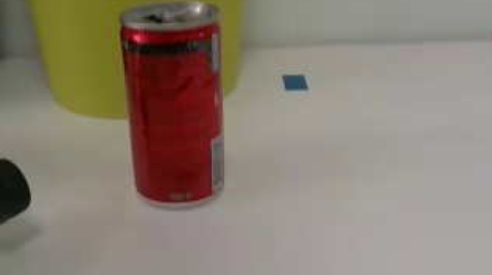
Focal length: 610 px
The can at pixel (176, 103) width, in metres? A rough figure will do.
I'd put it at 0.05 metres.

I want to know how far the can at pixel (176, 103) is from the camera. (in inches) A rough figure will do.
Depth: 12 inches.

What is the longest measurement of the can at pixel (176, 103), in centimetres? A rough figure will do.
I'd put the can at pixel (176, 103) at 11 centimetres.

